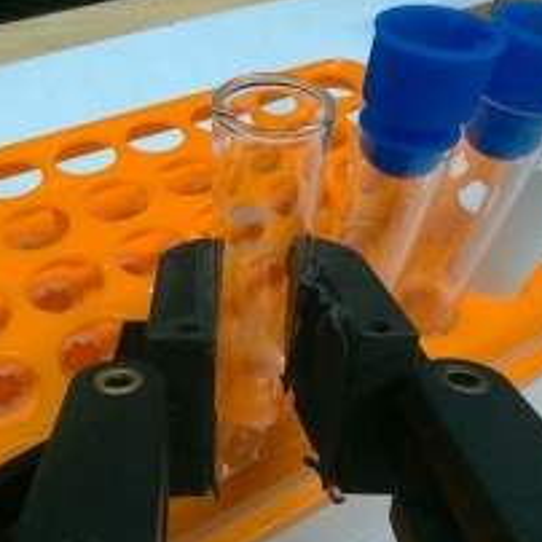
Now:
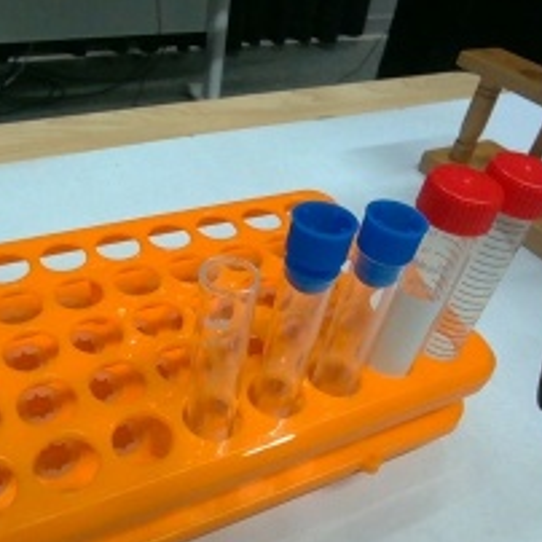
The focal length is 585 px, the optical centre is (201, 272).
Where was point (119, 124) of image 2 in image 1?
[82, 23]
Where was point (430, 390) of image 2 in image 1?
out of view
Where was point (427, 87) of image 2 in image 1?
out of view
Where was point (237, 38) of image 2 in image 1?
out of view
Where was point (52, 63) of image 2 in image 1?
out of view
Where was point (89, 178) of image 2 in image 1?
[50, 86]
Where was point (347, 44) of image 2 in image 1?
out of view
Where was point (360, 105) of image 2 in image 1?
out of view
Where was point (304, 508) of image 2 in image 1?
hidden
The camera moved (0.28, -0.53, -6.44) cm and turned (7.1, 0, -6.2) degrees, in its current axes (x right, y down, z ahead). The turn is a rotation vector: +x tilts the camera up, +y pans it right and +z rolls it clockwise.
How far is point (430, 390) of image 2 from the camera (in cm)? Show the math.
Same point in image 1: out of view, so can't triangulate
Depth ~ 19.6 cm
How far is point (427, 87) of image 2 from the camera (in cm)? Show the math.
Same point in image 1: out of view, so can't triangulate
Depth ~ 60.3 cm
